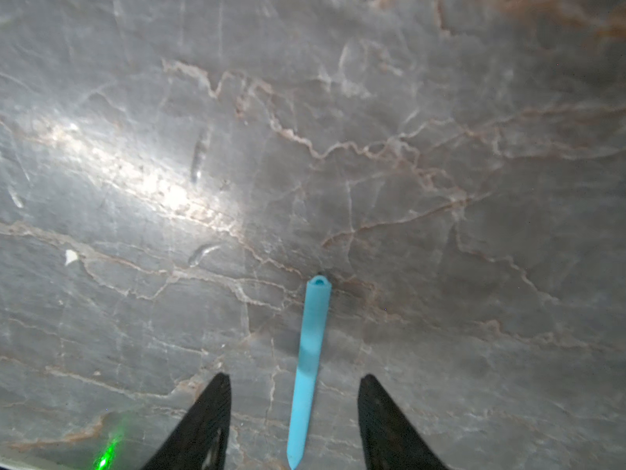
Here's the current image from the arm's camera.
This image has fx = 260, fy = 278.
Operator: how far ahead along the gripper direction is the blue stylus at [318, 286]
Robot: ~0.7 inches
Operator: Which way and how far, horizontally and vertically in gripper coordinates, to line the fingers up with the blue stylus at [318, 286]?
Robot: right by 0.2 inches / up by 1.1 inches
